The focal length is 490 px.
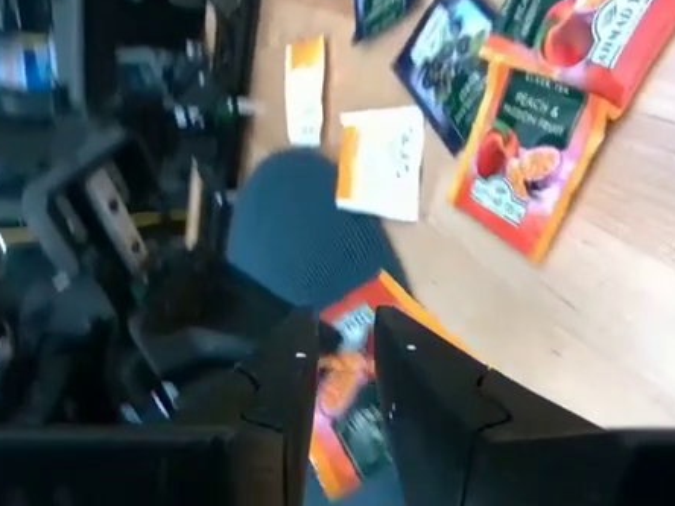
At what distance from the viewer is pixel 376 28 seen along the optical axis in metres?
0.321

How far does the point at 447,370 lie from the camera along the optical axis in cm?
7.7

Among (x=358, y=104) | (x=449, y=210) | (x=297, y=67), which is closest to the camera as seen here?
(x=449, y=210)

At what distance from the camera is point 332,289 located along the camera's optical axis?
394 millimetres

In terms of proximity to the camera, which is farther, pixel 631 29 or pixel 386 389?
pixel 631 29

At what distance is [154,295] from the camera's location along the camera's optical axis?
195 millimetres

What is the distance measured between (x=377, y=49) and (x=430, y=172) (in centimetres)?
9.8

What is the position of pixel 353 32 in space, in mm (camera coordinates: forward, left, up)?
(348, -11, 156)

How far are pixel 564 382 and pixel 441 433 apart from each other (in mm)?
184

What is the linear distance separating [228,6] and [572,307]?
0.415 m

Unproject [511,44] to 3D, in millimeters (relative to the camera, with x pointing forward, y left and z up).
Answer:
(233, -80, 97)

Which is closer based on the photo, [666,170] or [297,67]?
[666,170]

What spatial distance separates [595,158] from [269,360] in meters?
0.184

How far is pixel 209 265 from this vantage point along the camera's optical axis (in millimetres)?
216

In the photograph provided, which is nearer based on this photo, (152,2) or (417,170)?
(417,170)

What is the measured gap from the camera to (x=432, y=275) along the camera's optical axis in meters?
0.297

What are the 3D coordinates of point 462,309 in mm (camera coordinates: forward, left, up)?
(278, -69, -31)

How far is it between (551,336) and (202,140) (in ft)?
1.380

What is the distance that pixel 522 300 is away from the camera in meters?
0.245

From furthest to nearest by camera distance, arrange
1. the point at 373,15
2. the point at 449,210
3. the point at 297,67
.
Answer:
the point at 297,67
the point at 373,15
the point at 449,210

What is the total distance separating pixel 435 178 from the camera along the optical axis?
0.289 m

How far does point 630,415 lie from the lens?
0.205m

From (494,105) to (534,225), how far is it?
0.203 ft
